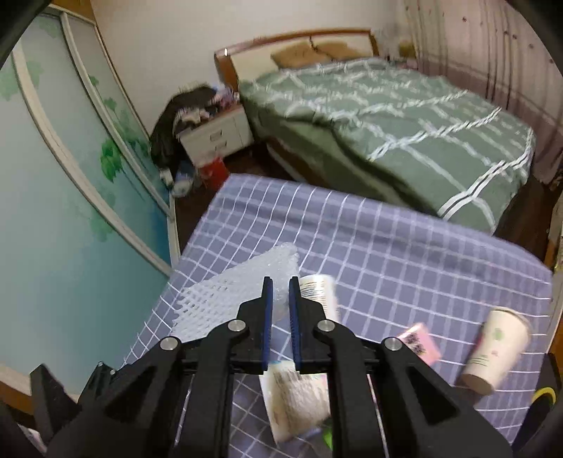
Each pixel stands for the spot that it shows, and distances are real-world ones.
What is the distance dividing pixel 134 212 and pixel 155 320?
1000 mm

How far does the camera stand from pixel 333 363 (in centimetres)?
6.0

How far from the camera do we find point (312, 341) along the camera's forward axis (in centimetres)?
7.3

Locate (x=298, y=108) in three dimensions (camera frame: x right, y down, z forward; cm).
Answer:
(10.4, -67.4, 106.1)

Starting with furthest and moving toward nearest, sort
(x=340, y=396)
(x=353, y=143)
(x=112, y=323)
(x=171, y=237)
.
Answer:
(x=171, y=237) > (x=353, y=143) > (x=112, y=323) > (x=340, y=396)

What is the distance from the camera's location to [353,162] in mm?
767

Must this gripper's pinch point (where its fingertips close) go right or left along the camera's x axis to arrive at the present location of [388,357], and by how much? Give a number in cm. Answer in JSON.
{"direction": "right", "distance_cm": 3.7}

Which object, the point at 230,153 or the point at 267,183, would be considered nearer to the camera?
the point at 267,183

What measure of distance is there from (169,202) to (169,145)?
1.596 ft

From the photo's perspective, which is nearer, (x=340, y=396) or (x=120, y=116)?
(x=340, y=396)

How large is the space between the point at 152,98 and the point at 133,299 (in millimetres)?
1792

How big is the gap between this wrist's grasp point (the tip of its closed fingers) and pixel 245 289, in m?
0.059

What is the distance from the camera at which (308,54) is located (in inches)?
60.63

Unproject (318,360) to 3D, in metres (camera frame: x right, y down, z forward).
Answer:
(0.013, 0.045, 0.064)

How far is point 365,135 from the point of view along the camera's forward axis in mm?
768

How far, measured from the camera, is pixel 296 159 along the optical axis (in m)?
1.169

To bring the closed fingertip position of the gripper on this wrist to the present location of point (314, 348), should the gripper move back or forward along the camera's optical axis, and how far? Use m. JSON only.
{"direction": "back", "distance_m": 0.060}

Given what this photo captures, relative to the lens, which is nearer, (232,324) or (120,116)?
(232,324)

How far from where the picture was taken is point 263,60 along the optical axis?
1594 millimetres

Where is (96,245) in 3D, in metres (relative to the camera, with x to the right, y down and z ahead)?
(-0.645, 0.051, 0.559)

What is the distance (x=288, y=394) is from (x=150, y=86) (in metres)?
2.234

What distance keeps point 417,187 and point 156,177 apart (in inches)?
71.32

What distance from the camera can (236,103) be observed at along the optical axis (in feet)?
5.350

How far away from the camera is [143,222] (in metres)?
1.094

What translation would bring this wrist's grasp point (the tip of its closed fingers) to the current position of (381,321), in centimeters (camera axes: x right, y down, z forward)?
(11.8, 7.0, 8.8)

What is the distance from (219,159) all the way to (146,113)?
952 mm

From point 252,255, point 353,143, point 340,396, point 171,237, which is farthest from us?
point 171,237
